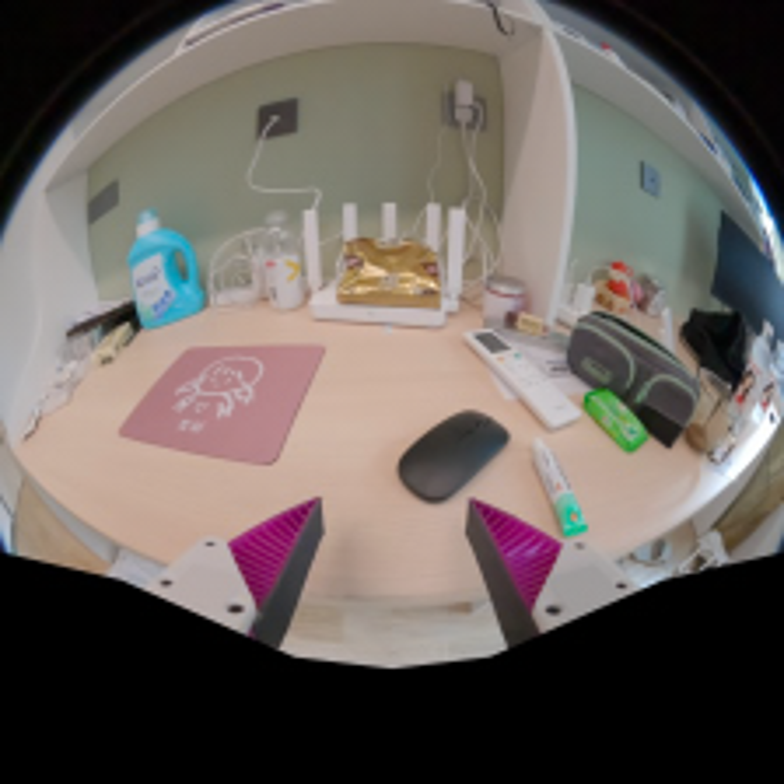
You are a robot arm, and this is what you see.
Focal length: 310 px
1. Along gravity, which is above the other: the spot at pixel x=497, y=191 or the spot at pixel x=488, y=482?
The spot at pixel x=497, y=191.
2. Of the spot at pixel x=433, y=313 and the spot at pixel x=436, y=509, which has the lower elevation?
The spot at pixel x=436, y=509.
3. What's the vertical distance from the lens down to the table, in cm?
21.5 cm.
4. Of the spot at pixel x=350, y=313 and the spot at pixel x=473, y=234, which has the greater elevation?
The spot at pixel x=473, y=234.
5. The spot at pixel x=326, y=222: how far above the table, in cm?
14.4 cm.
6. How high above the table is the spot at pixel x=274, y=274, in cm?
7.7 cm.
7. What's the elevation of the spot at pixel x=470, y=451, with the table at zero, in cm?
1.9 cm.
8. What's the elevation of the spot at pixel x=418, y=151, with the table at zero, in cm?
29.4 cm.
